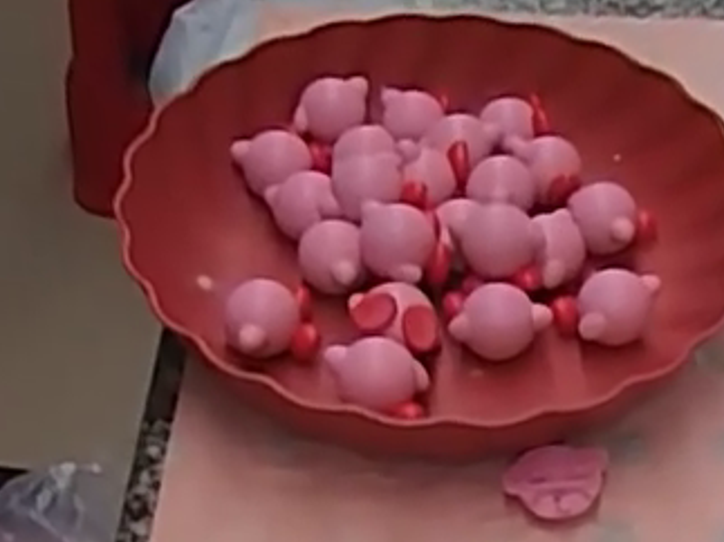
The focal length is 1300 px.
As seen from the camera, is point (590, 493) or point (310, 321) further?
point (310, 321)

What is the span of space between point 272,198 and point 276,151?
0.067 ft

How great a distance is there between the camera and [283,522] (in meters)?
0.455

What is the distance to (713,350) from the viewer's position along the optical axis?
494 millimetres

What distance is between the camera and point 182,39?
0.706 meters

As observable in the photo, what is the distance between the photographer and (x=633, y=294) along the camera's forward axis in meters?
0.504

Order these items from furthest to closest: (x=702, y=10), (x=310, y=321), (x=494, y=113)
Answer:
(x=702, y=10)
(x=494, y=113)
(x=310, y=321)

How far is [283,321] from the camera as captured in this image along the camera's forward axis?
509 mm

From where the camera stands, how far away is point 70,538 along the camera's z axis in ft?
3.713

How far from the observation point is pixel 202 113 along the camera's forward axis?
56.2cm

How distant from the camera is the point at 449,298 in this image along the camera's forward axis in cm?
50.2

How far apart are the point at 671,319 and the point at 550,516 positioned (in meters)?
0.115

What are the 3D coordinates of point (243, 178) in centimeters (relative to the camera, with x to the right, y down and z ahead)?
(-5.0, -3.9, 57.8)

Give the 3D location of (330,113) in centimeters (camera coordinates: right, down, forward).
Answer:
(-1.3, -6.9, 59.2)

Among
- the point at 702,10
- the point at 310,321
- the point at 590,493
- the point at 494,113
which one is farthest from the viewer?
the point at 702,10

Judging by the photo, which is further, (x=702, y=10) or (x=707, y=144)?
(x=702, y=10)

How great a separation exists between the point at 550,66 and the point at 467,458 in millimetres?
219

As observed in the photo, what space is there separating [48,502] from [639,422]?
767 mm

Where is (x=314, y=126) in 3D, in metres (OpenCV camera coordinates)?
(-0.020, -0.064, 0.597)

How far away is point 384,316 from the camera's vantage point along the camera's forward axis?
0.493 meters

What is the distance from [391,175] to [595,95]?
112 mm

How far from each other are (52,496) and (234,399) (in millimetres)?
693
